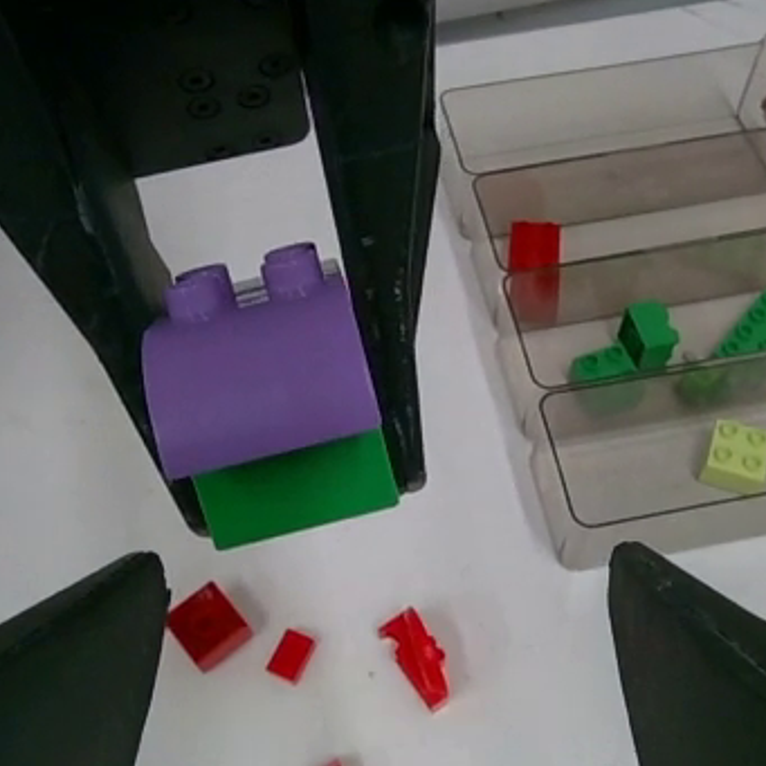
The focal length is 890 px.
- To come at the small green brick at column 645, row 333 from its side facing away from the gripper, should you approach it from its left or right, in the camera's view?
- right
- Trimming the picture strip by strip from its top, does the small green brick at column 645, row 333 survive longer than the red lego at column 205, row 621?
- no
- To extend this photo's scene beyond the gripper, continuing away from the small green brick at column 645, row 333, should I add canvas on the left or right edge?
- left
